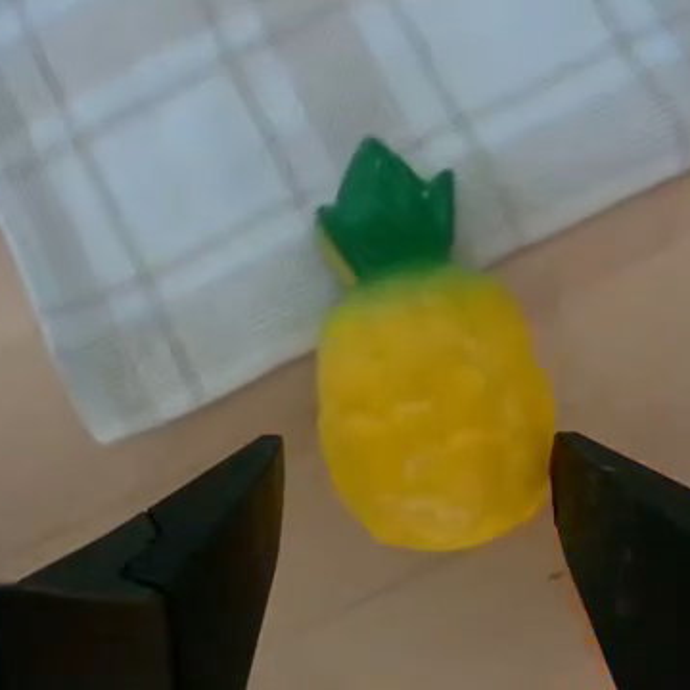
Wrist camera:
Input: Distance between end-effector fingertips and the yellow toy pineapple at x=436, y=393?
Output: Approx. 13 millimeters.
